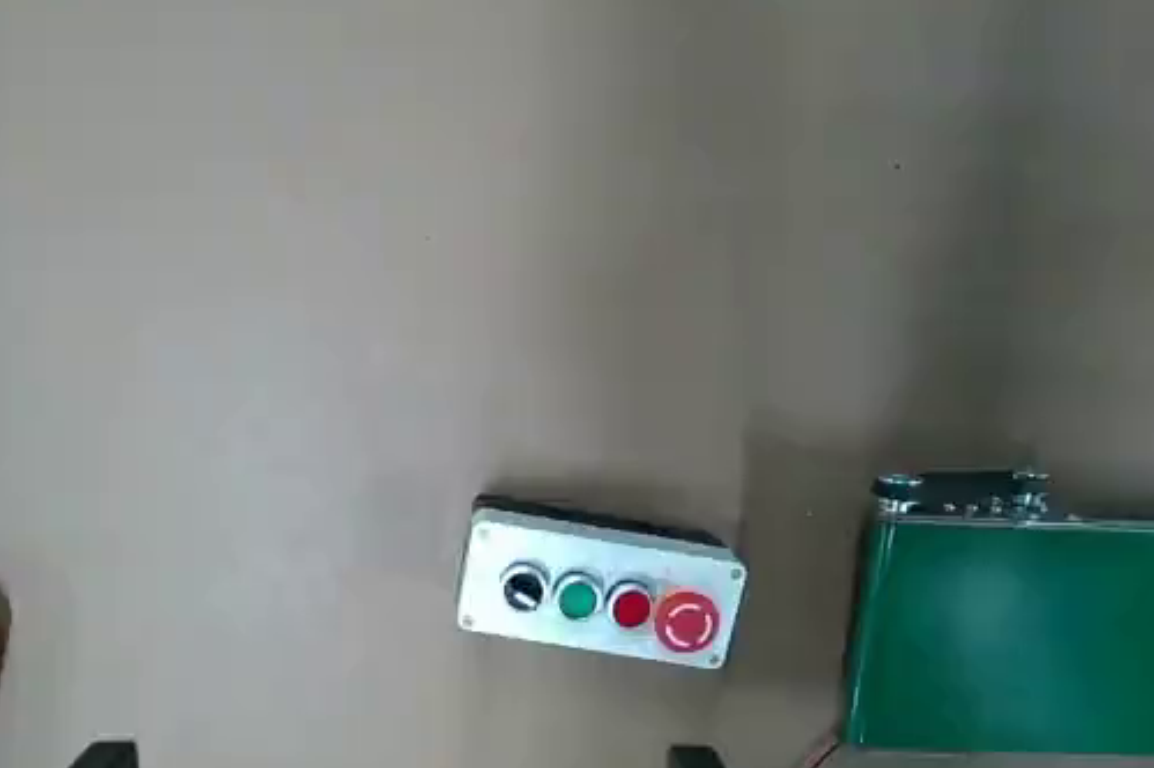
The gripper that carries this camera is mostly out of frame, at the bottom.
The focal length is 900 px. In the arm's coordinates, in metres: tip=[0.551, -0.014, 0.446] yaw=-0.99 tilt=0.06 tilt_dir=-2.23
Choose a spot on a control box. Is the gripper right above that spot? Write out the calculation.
Control box: at (553, 577)
Where the gripper would land: (441, 419)
Gap right in the image ≈ 0.068 m
Gap up in the image ≈ -0.089 m
Image right, in the arm's axes = (cos(yaw), sin(yaw)) = (cos(-0.99), sin(-0.99)) = (0.549, -0.836)
Image up, in the arm's axes = (-sin(yaw), cos(yaw)) = (0.836, 0.549)
Move = gap right · image right + gap up · image up = 0.068 · (0.549, -0.836) + (-0.089) · (0.836, 0.549) = (-0.037, -0.106) m
New position = tip + move = (0.551, -0.014) + (-0.037, -0.106) = (0.514, -0.120) m
Distance to move = √((-0.037)² + (-0.106)²) = 0.112 m
Lined up (within 0.02 m)? 0.112 ≥ 0.02, so no
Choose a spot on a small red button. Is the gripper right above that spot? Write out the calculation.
Small red button: at (688, 623)
Where the gripper would land: (441, 419)
Gap right in the image ≈ 0.148 m
Gap up in the image ≈ -0.115 m
Image right, in the arm's axes = (cos(yaw), sin(yaw)) = (cos(-0.99), sin(-0.99)) = (0.549, -0.836)
Image up, in the arm's axes = (-sin(yaw), cos(yaw)) = (0.836, 0.549)
Move = gap right · image right + gap up · image up = 0.148 · (0.549, -0.836) + (-0.115) · (0.836, 0.549) = (-0.015, -0.187) m
New position = tip + move = (0.551, -0.014) + (-0.015, -0.187) = (0.536, -0.201) m
Distance to move = √((-0.015)² + (-0.187)²) = 0.188 m
Lined up (within 0.02 m)? 0.188 ≥ 0.02, so no
